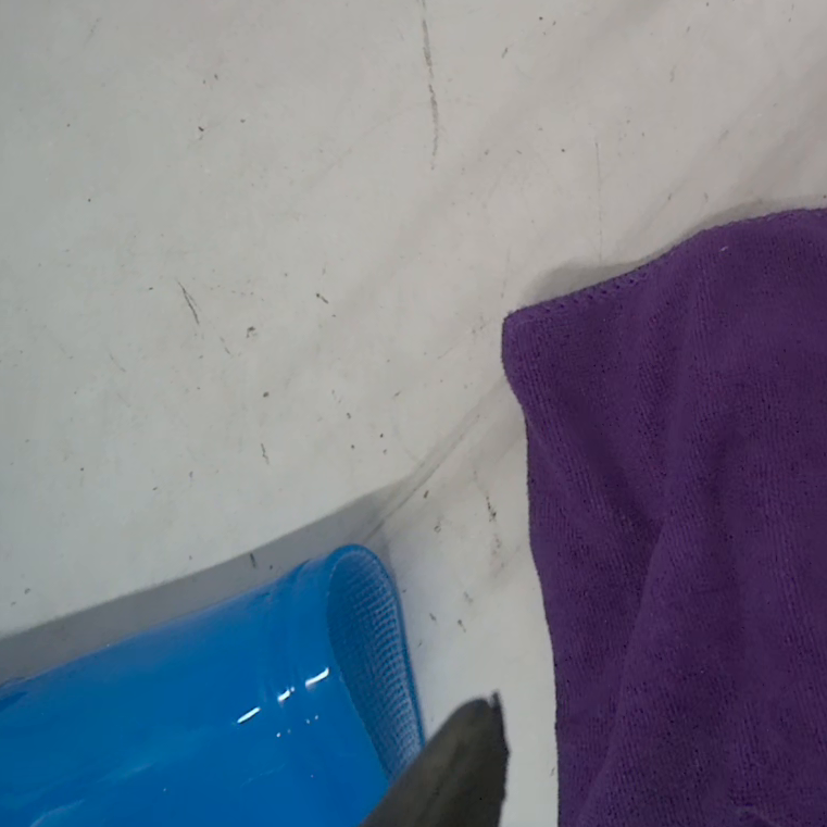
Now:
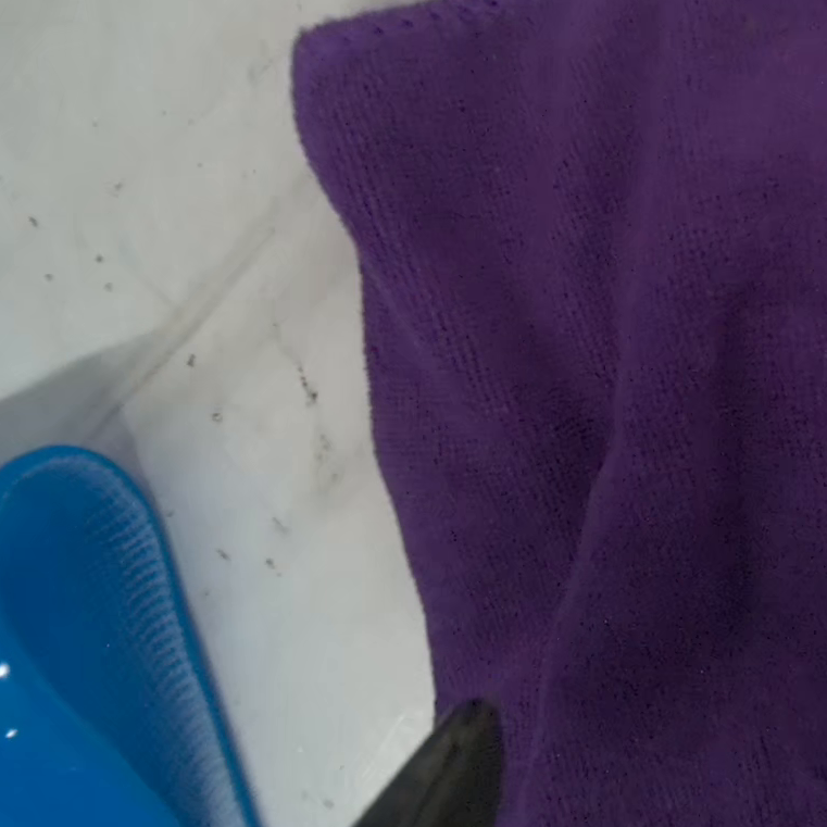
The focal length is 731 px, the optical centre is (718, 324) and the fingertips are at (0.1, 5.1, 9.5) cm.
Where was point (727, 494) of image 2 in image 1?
[724, 557]
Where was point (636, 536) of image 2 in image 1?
[673, 587]
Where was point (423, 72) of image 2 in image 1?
[568, 330]
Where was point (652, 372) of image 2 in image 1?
[684, 486]
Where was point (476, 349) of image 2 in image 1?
[590, 477]
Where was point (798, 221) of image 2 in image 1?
[755, 400]
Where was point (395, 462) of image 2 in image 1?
[542, 548]
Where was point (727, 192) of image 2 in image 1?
[718, 388]
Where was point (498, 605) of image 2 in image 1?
[596, 640]
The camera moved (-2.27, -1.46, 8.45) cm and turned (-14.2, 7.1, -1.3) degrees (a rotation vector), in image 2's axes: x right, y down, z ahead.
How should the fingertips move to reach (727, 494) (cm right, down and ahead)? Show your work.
Same point in image 1: (724, 557)
Lens distortion: small, but non-square pixels can throw off triangulation
Estimated depth ≈ 10.0 cm
Right of the camera = (x - centre x) × depth / focal length = (727 - 718) × 10.0 / 731 = 0.1 cm
Down from the camera = (y - centre y) × depth / focal length = (494 - 324) × 10.0 / 731 = 2.3 cm
Offset = (right, down, depth) - fingertips = (0.1, 2.3, 10.0) - (0.1, 5.1, 9.5) = (0.0, -2.8, 0.5) cm
Would closing now pinch that exact spot? no
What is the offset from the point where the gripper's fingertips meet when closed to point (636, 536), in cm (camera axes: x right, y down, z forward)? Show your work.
Same point in image 1: (673, 587)
Lens distortion: small, but non-square pixels can throw off triangulation
Estimated depth ≈ 10.0 cm
Right of the camera ≈ -1.1 cm
Down from the camera ≈ 2.7 cm
Offset = (right, down, depth) - fingertips = (-1.1, 2.7, 10.0) - (0.1, 5.1, 9.5) = (-1.2, -2.4, 0.5) cm
Would closing now pinch that exact spot? no
